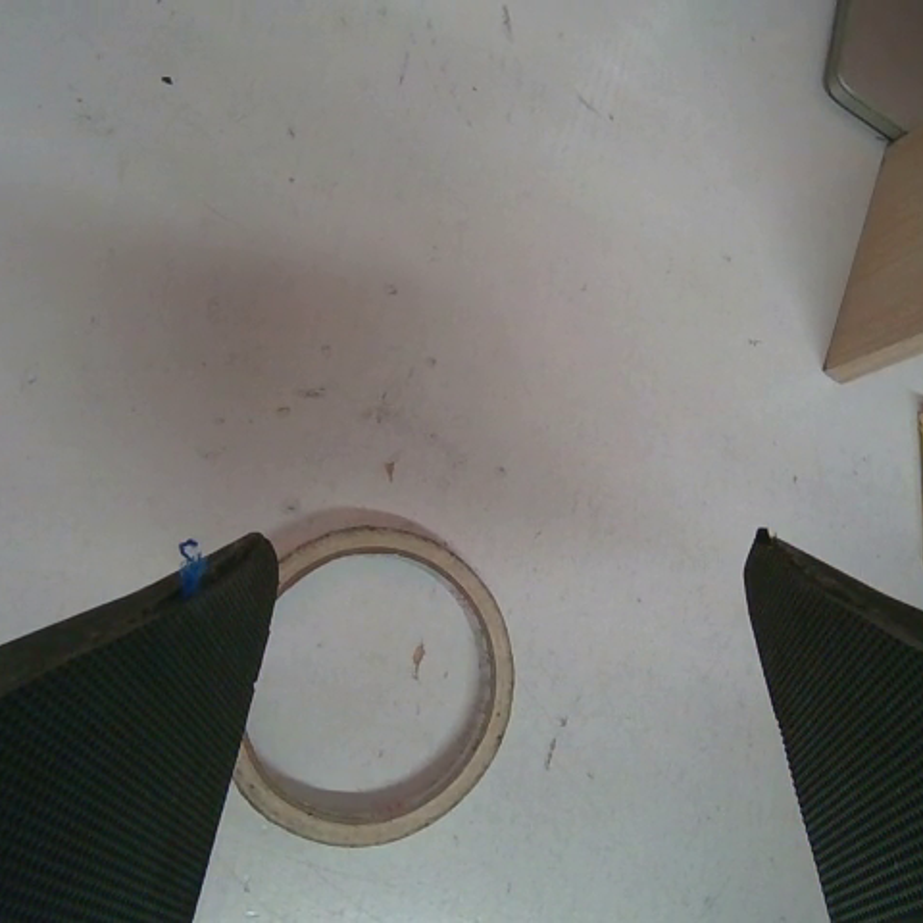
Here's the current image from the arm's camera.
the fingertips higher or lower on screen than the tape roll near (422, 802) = Higher.
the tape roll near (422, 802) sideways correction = Left: 1.1 inches.
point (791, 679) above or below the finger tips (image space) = Below.
